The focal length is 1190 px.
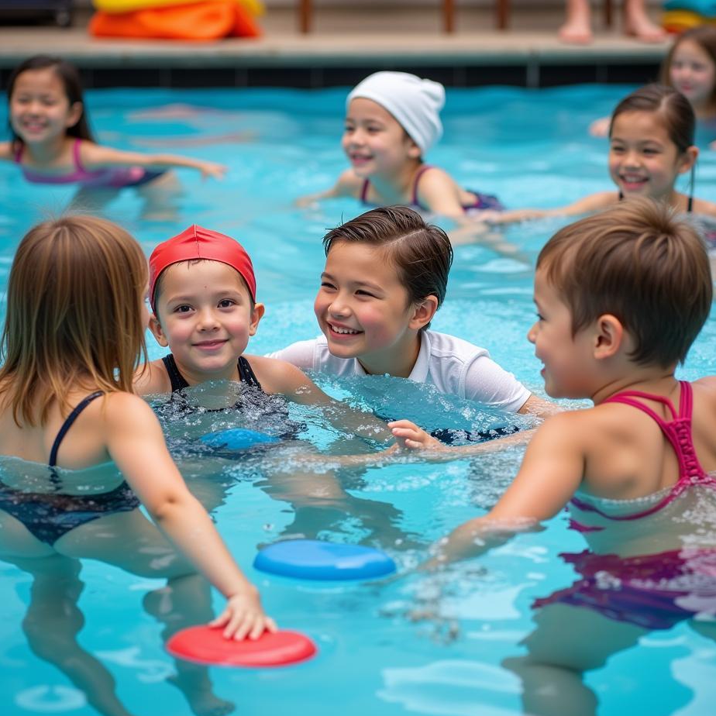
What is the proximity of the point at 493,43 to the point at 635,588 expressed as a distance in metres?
8.22

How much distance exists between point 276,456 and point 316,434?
0.87 feet

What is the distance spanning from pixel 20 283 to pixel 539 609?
1.48m

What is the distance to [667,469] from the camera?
109 inches

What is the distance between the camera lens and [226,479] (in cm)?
352

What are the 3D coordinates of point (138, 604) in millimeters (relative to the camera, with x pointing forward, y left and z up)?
(2853, 527, -592)

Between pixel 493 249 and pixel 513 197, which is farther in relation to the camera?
pixel 513 197

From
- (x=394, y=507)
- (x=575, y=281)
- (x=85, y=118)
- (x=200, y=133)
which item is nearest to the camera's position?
(x=575, y=281)

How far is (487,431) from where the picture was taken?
384 cm

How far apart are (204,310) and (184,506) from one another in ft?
3.66

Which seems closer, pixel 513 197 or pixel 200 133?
pixel 513 197

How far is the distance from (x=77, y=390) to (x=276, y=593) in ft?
2.29

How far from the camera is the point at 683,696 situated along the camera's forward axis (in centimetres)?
255

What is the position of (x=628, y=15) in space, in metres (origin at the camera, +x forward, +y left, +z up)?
(10.55, -2.41, 3.05)

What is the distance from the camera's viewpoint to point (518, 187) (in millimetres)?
7595

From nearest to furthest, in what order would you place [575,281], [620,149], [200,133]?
[575,281]
[620,149]
[200,133]

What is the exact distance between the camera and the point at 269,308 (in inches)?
216

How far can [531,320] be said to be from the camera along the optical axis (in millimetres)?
5293

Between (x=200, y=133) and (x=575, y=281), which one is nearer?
(x=575, y=281)

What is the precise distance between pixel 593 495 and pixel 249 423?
1356mm

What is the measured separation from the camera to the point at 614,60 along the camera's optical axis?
10.0 metres

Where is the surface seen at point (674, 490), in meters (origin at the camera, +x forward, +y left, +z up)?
(2.79, -0.75, -0.31)

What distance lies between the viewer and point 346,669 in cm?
263
